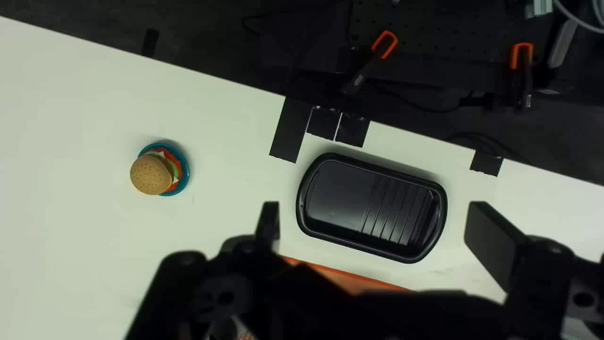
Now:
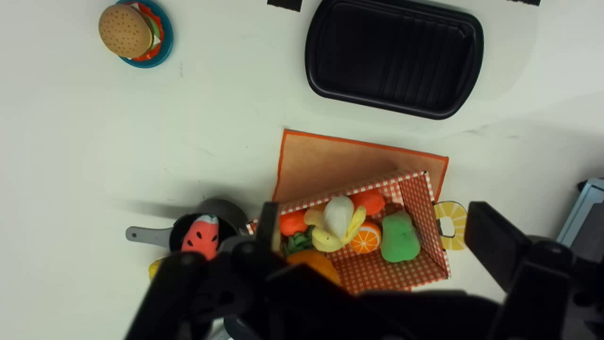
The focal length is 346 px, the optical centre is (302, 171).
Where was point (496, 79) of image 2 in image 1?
[460, 231]
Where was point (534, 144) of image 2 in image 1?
[493, 288]
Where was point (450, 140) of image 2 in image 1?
[419, 277]
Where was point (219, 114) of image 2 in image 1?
[220, 237]
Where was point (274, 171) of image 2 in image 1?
hidden
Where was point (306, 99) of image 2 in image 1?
[295, 232]
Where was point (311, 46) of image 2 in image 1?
[302, 195]
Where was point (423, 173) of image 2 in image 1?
hidden
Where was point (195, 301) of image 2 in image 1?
on the gripper
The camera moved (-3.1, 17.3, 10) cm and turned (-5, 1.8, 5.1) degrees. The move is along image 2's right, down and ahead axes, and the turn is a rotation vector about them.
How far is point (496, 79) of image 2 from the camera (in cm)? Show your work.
Same point in image 1: (460, 231)
Lens distortion: small
Corrected for the turn = (460, 231) rotated by (5, -1.8, -5.1) degrees = (449, 186)
Disparity in y = 186 - 79 = 107 px
Pixels from centre = 186 - 171 = 15 px
Depth = (focal length * move down - pixels from centre * move ahead) / disparity = (346 * 17.3 - 15 * 10) / 107 = (5985.8 - 150) / 107 = 5835.8 / 107 = 54.5 cm
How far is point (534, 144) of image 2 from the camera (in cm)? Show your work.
Same point in image 1: (493, 288)
Lens distortion: small
Corrected for the turn = (493, 288) rotated by (5, -1.8, -5.1) degrees = (483, 238)
Disparity in y = 238 - 144 = 94 px
Pixels from centre = 238 - 171 = 67 px
Depth = (focal length * move down - pixels from centre * move ahead) / disparity = (346 * 17.3 - 67 * 10) / 94 = (5985.8 - 670) / 94 = 5315.8 / 94 = 56.6 cm
